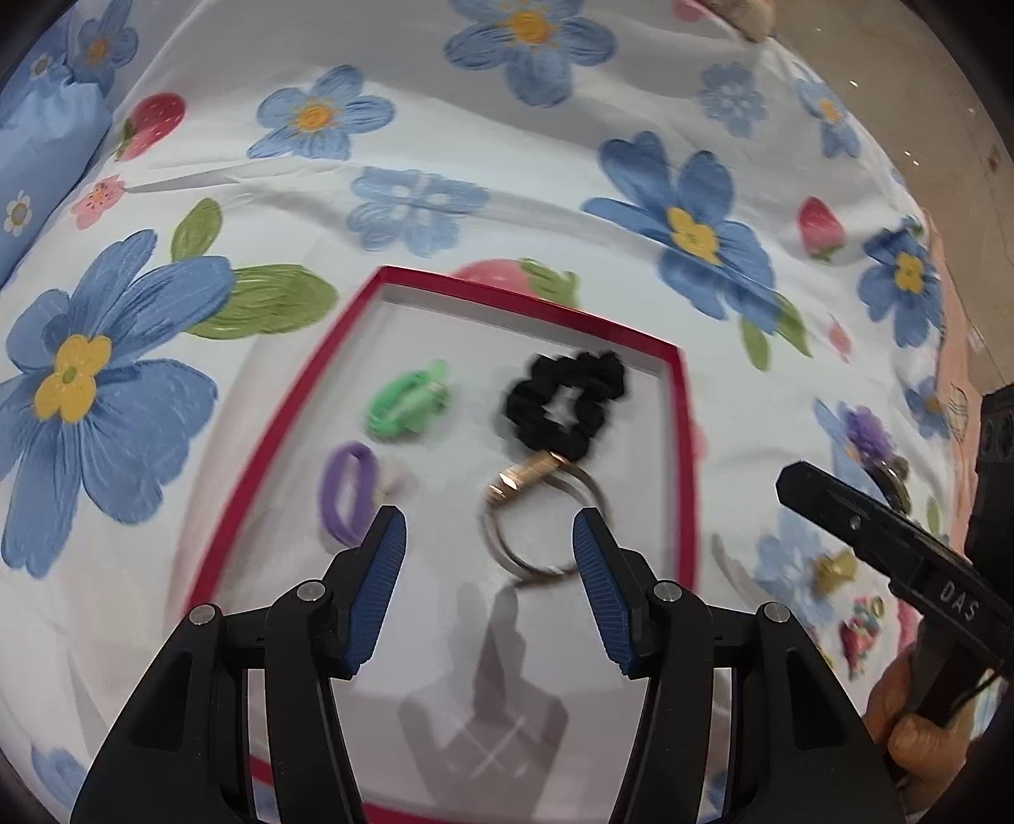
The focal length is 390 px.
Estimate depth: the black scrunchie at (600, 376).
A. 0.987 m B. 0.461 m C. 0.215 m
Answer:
C. 0.215 m
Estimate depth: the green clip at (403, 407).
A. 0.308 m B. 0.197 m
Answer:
B. 0.197 m
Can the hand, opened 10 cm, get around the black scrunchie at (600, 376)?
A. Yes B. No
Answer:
A. Yes
